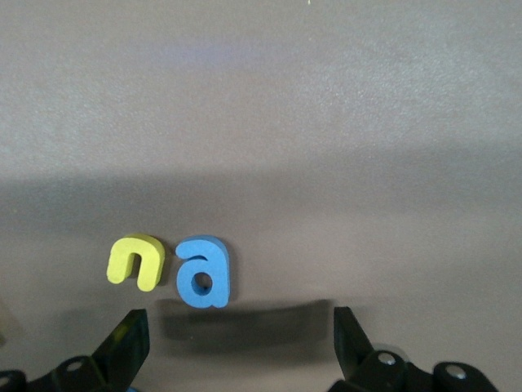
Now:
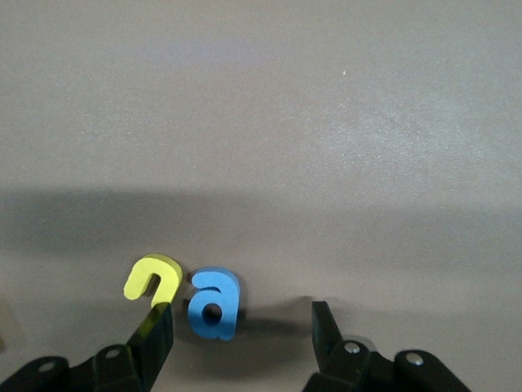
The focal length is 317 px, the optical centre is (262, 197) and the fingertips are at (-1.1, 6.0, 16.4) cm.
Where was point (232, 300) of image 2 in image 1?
[221, 267]
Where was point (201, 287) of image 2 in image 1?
[187, 257]
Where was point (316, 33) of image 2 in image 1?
out of view
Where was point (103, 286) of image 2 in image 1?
[88, 270]
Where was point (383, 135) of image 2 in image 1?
[361, 67]
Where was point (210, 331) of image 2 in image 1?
[202, 300]
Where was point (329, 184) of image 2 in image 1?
[307, 131]
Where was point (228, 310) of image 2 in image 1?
[218, 277]
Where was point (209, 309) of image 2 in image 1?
[199, 279]
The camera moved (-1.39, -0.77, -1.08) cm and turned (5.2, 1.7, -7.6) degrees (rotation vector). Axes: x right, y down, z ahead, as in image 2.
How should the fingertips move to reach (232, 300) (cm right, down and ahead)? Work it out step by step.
Match in image 1: (221, 267)
Lens distortion: small
Without the rotation = (221, 267) rotated by (-5.2, -1.7, 7.6) degrees = (199, 291)
Shift in x = 199 - 232 = -33 px
Pixels from centre = 199 - 262 = -63 px
Depth = (focal length * move right - pixels from centre * move ahead) / shift = (317 * (-1.39) - (-63) * (-1.08)) / (-33) = (-440.63 - 68.04) / (-33) = -508.67 / (-33) = 15.4 cm
Right of the camera = (x - centre x) * depth / focal length = (232 - 262) * 15.4 / 317 = -1.5 cm
Down from the camera = (y - centre y) * depth / focal length = (300 - 197) * 15.4 / 317 = 5.0 cm
From the fingertips = (right, down, depth) - fingertips = (-1.5, 5.0, 15.4) - (-1.1, 6.0, 16.4) = (-0.4, -1.0, -1.0) cm
Between the fingers? maybe
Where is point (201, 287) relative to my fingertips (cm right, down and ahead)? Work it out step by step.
Match in image 1: (187, 257)
Lens distortion: small
Without the rotation = (187, 257) rotated by (-5.2, -1.7, 7.6) degrees = (166, 276)
Shift in x = 166 - 201 = -35 px
Pixels from centre = 166 - 262 = -96 px
Depth = (focal length * move right - pixels from centre * move ahead) / shift = (317 * (-1.39) - (-96) * (-1.08)) / (-35) = (-440.63 - 103.68) / (-35) = -544.31 / (-35) = 15.6 cm
Right of the camera = (x - centre x) * depth / focal length = (201 - 262) * 15.6 / 317 = -3.0 cm
Down from the camera = (y - centre y) * depth / focal length = (287 - 197) * 15.6 / 317 = 4.4 cm
From the fingertips = (right, down, depth) - fingertips = (-3.0, 4.4, 15.6) - (-1.1, 6.0, 16.4) = (-1.9, -1.6, -0.8) cm
Between the fingers? maybe
